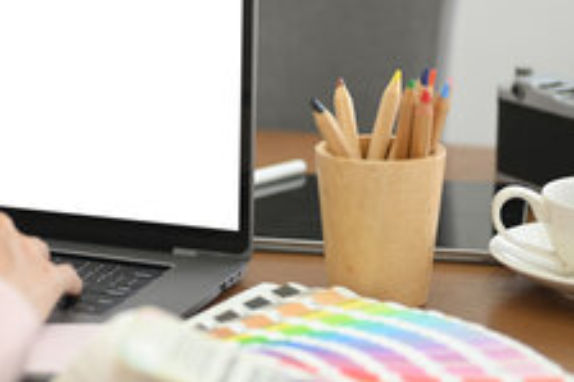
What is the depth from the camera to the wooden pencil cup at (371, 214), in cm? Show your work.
Edges: (317, 144), (426, 303)
True span parallel to the image plane: about 13.3 cm
Apparent span = sqrt((426 - 317)^2 + (303 - 144)^2) = 193 px
Focal length: about 1500 px
Distance = focal length * true span / apparent span = 1500 * 13.3 / 193 = 103.4 cm
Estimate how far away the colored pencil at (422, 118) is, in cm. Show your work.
Edges: (424, 87), (419, 158)
True span parallel to the image plane: about 4.9 cm
Apparent span = sqrt((424 - 419)^2 + (158 - 87)^2) = 71 px
Distance = focal length * true span / apparent span = 1500 * 4.9 / 71 = 103.5 cm
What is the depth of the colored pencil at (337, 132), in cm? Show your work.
Edges: (312, 99), (357, 158)
True span parallel to the image plane: about 5.2 cm
Apparent span = sqrt((357 - 312)^2 + (158 - 99)^2) = 74 px
Distance = focal length * true span / apparent span = 1500 * 5.2 / 74 = 105.4 cm
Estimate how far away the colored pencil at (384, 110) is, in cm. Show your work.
Edges: (400, 69), (374, 160)
True span parallel to the image plane: about 6.6 cm
Apparent span = sqrt((400 - 374)^2 + (160 - 69)^2) = 95 px
Distance = focal length * true span / apparent span = 1500 * 6.6 / 95 = 104.2 cm
